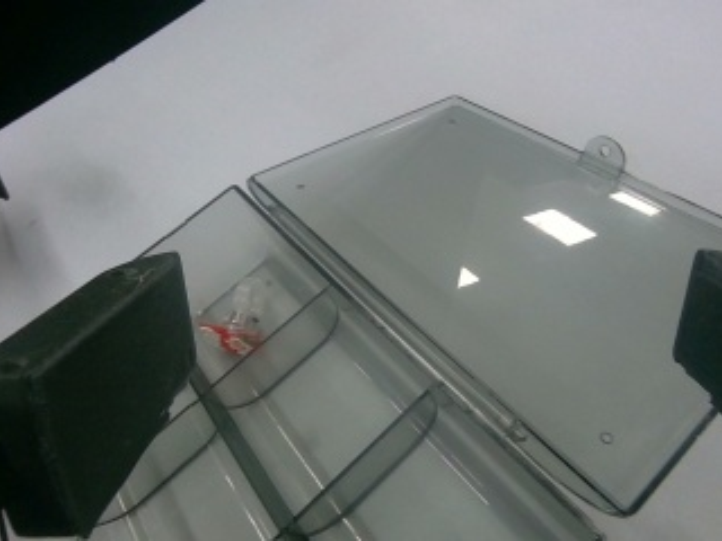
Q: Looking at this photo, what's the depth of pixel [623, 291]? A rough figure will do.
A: Roughly 18 centimeters from the viewpoint.
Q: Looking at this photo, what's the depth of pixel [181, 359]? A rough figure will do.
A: Roughly 8 centimeters from the viewpoint.
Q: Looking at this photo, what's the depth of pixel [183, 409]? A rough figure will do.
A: Roughly 20 centimeters from the viewpoint.
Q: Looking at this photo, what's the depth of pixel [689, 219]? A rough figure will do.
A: Roughly 18 centimeters from the viewpoint.
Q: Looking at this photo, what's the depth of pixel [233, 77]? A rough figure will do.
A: Roughly 36 centimeters from the viewpoint.
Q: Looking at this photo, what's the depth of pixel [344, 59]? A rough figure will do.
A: Roughly 33 centimeters from the viewpoint.
